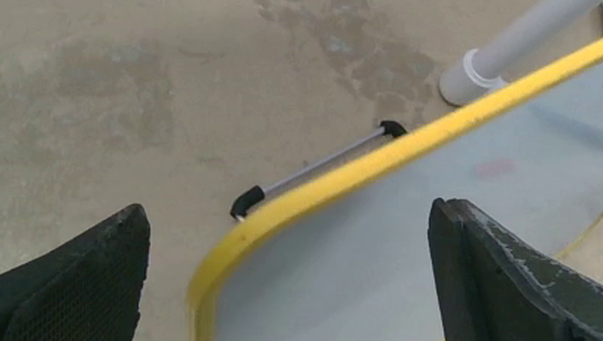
### Depth check: which is nearer the camera, the spot at pixel (372,95) or the spot at pixel (179,235)? Reply in plain English.
The spot at pixel (179,235) is closer.

### Under 30cm from the camera, the spot at pixel (98,14)? Return a boolean.
false

### Please tell me the depth of the spot at pixel (146,235) as seen from the camera. A rough figure will do. Reply in plain English.
I'd estimate 13cm.

### For this image, is the spot at pixel (92,80) less than 22cm away from the camera? Return a boolean.
false

